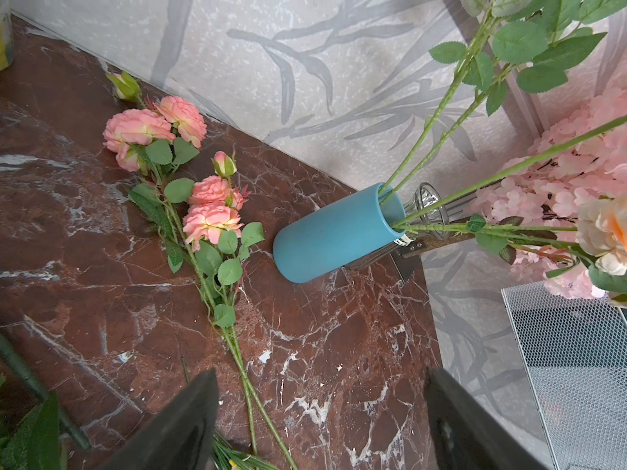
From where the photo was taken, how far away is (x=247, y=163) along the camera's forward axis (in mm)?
488

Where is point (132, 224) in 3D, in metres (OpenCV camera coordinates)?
(-0.227, -0.012, 0.337)

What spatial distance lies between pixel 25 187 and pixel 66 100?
0.118 m

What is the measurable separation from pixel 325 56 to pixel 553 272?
41.1cm

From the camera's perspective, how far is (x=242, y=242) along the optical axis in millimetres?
386

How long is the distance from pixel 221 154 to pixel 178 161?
0.061 meters

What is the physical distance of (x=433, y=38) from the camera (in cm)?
39.7

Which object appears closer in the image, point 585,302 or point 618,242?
point 618,242

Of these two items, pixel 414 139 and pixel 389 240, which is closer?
pixel 389 240

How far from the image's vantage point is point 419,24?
379 mm

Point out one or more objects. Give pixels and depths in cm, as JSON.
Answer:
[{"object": "pink rose spray", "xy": [212, 221], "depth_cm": 34.0}, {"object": "marble table", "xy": [81, 261], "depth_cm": 29.3}]

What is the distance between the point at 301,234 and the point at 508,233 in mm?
267

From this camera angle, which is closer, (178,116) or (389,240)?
(389,240)

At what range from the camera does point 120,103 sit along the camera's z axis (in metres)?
0.372

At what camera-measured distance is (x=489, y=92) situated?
0.279m

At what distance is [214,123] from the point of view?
0.466 metres

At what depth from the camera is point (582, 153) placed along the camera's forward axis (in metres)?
0.445

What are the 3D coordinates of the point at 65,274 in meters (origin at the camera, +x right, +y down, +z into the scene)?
(-0.258, 0.039, 0.281)
